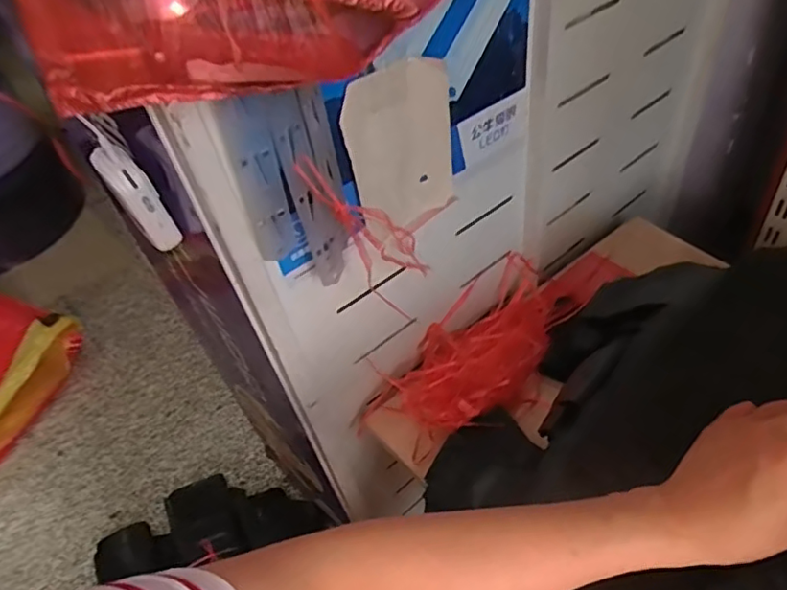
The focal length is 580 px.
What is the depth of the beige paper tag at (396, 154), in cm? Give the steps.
Opposite edges: (402, 60), (413, 230)
Physical size ≈ 14.5 cm
Size in pixels = √((413 − 402)² + (230 − 60)²) = 170 px
Depth = focal length × physical size / size in pixels = 580 × 14.5 / 170 = 49.5 cm
